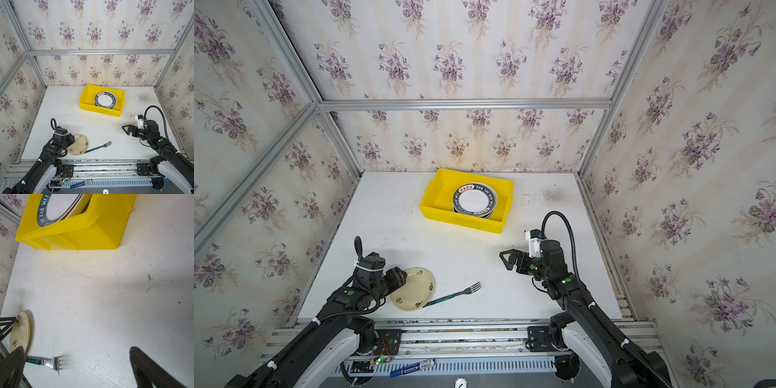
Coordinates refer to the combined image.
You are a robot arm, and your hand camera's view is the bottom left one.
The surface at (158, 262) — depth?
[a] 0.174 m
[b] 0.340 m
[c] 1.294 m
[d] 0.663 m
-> [a] 0.174 m
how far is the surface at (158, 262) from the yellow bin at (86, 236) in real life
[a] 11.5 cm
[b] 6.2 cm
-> [a] 11.5 cm
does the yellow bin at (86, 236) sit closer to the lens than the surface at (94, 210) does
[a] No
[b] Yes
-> [a] No
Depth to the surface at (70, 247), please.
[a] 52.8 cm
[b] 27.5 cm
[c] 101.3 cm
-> [b] 27.5 cm
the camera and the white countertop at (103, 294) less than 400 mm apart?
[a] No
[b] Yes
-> [b] Yes
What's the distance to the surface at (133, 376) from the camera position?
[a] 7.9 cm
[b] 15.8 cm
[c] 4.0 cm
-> [b] 15.8 cm
